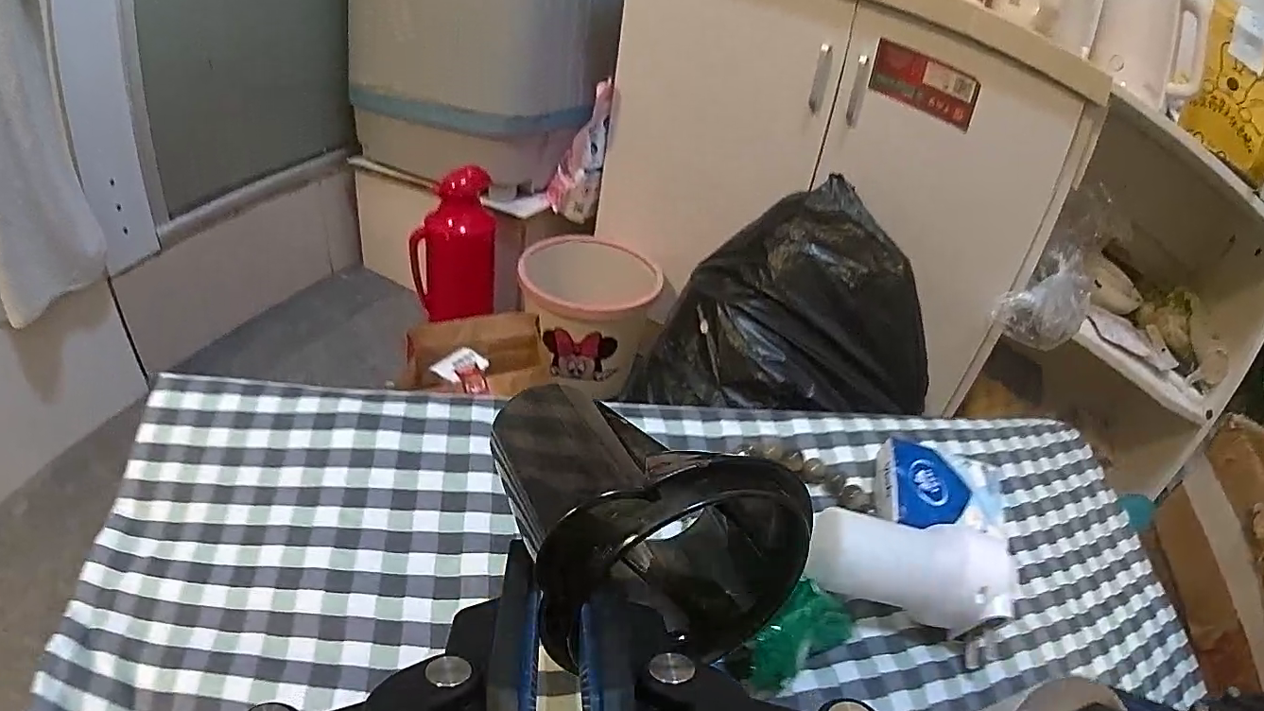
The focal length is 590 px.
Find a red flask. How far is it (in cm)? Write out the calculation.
Pixel: (457, 245)
Edges: (406, 243), (495, 243)
Size in pixels = 495 - 406 = 89 px
Physical size ≈ 14.7 cm
Depth = focal length * physical size / size in pixels = 590 * 14.7 / 89 = 97.4 cm
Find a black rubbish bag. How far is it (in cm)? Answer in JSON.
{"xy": [792, 302], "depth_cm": 71.5}
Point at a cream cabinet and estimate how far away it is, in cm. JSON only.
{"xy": [849, 75], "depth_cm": 61.2}
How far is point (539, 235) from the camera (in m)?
1.018
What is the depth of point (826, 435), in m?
0.281
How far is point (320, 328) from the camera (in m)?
1.144
